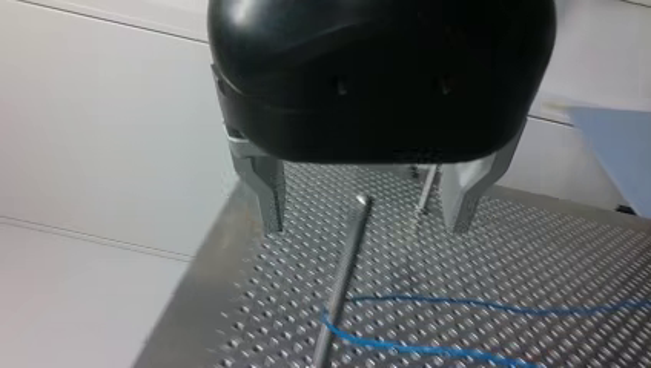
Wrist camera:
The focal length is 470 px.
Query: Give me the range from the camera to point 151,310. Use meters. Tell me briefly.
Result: Measured from the camera, point 151,310 is 1.286 m away.
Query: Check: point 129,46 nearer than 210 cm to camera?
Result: yes
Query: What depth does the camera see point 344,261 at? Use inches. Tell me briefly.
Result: Relative to the camera, point 344,261 sits at a depth of 12.2 in.
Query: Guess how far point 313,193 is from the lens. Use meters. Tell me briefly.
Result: In camera coordinates, point 313,193 has a depth of 0.622 m.
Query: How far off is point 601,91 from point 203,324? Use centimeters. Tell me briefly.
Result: Going straight from point 203,324 to point 601,91 covers 124.8 cm.
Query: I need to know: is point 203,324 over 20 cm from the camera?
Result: yes
